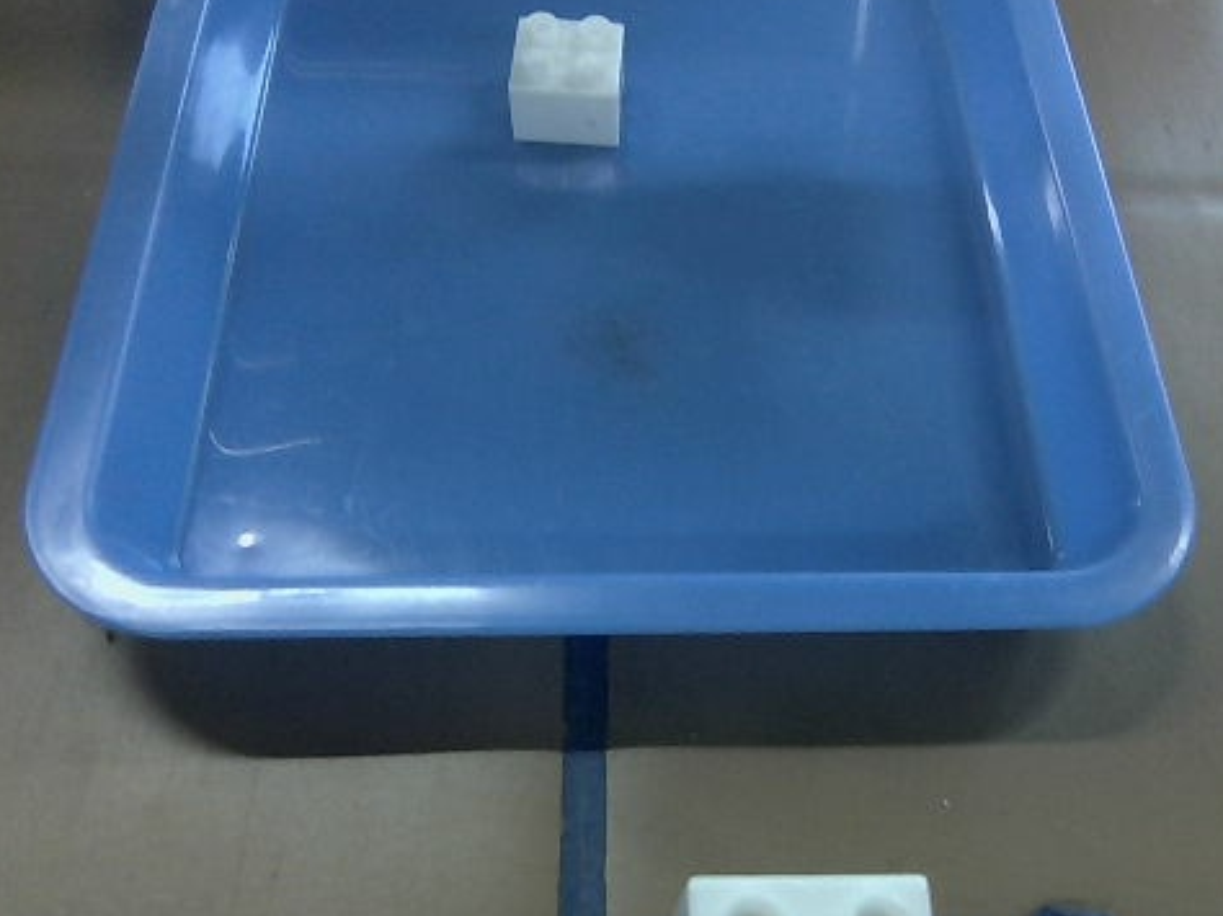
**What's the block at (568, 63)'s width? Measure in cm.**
3.2 cm

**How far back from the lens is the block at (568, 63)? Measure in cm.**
35.4 cm

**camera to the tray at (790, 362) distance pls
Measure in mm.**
332 mm

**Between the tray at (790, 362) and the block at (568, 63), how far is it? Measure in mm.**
115 mm

